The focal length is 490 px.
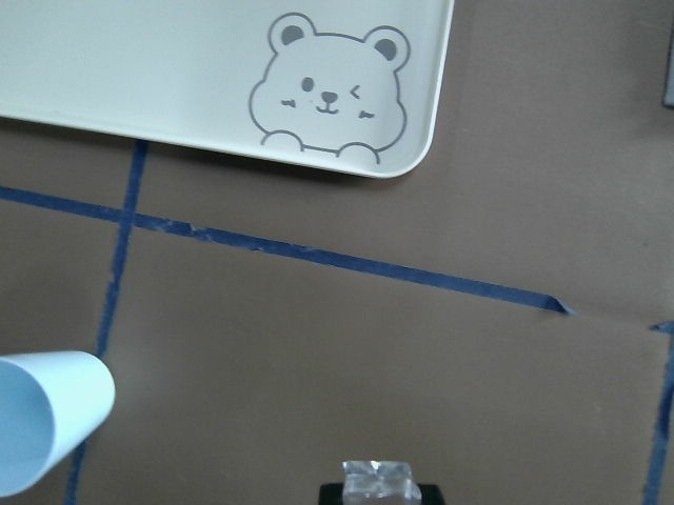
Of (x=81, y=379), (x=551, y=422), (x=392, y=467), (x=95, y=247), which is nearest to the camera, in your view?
(x=392, y=467)

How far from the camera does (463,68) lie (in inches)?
13.55

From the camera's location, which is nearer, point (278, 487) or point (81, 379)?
point (81, 379)

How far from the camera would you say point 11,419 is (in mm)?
321

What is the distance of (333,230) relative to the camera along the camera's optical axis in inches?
13.60

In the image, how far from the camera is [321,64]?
1.146 feet

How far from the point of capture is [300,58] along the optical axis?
350 mm

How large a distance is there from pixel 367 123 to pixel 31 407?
307 millimetres

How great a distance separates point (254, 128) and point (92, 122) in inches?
4.71

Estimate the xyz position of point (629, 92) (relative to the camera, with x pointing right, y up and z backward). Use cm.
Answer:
(20.2, 11.1, -33.7)

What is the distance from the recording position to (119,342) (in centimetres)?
35.1

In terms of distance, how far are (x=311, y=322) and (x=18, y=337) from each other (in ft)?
0.709

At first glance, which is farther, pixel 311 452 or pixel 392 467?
pixel 311 452

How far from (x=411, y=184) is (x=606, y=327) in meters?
0.165

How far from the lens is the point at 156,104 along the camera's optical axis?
355 mm

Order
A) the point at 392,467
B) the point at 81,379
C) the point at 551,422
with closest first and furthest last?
1. the point at 392,467
2. the point at 81,379
3. the point at 551,422

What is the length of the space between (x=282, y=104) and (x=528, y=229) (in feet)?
0.638

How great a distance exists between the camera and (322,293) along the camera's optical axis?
1.130ft

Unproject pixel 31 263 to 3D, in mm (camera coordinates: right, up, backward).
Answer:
(-226, -9, -357)

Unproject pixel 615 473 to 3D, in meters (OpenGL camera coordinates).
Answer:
(0.188, -0.152, -0.329)

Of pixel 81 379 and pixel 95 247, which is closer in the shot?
pixel 81 379

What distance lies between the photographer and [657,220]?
13.12 inches

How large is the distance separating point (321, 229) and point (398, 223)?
2.15 inches
